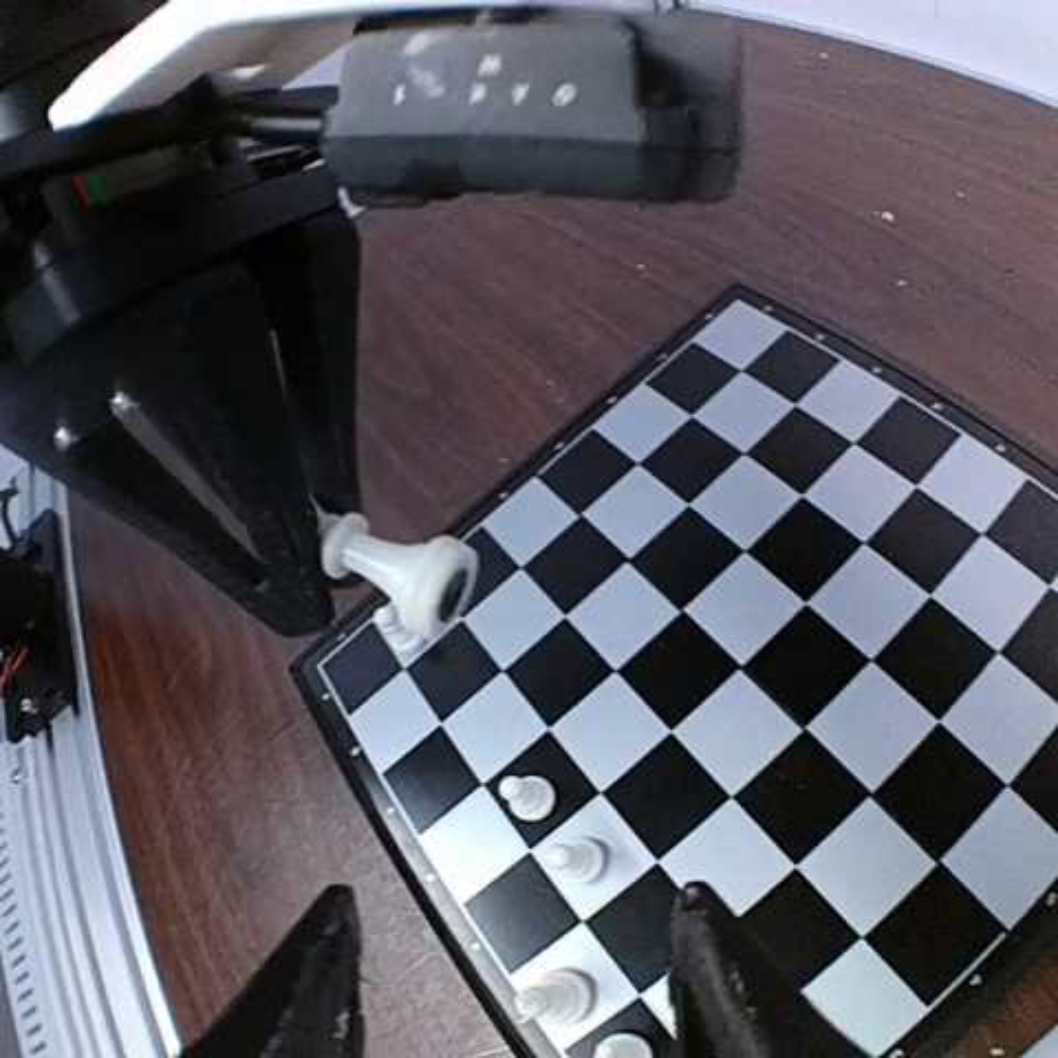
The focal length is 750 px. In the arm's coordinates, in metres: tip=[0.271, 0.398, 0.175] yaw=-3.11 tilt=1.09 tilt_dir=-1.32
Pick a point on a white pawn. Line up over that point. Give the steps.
White pawn: pixel (565, 997)
Spot straight below the gripper: (702, 956)
Offset right in the image ≈ -0.043 m
Offset up in the image ≈ -0.010 m
Image right, in the arm's axes = (cos(yaw), sin(yaw)) = (cos(-3.11), sin(-3.11)) = (-1.000, -0.032)
Image up, in the arm's axes = (-sin(yaw), cos(yaw)) = (0.032, -1.000)
Move = offset right × image right + offset up × image up = -0.043 × (-1.000, -0.032) + (-0.010) × (0.032, -1.000) = (0.043, 0.011) m
Goal = tip + move = (0.271, 0.398) + (0.043, 0.011) = (0.314, 0.409) m
Length of the move = √(0.043² + 0.011²) = 0.044 m
Lined up before moving (within 0.02 m)? 0.044 ≥ 0.02, so no
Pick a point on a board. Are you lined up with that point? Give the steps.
Board: pixel (825, 655)
Spot straight below the gripper: (702, 956)
Offset right in the image ≈ 0.054 m
Offset up in the image ≈ 0.091 m
Image right, in the arm's axes = (cos(yaw), sin(yaw)) = (cos(-3.11), sin(-3.11)) = (-1.000, -0.032)
Image up, in the arm's axes = (-sin(yaw), cos(yaw)) = (0.032, -1.000)
Move = offset right × image right + offset up × image up = 0.054 × (-1.000, -0.032) + 0.091 × (0.032, -1.000) = (-0.051, -0.093) m
Goal = tip + move = (0.271, 0.398) + (-0.051, -0.093) = (0.220, 0.305) m
Length of the move = √((-0.051)² + (-0.093)²) = 0.106 m
Lined up (within 0.02 m)? 0.106 ≥ 0.02, so no
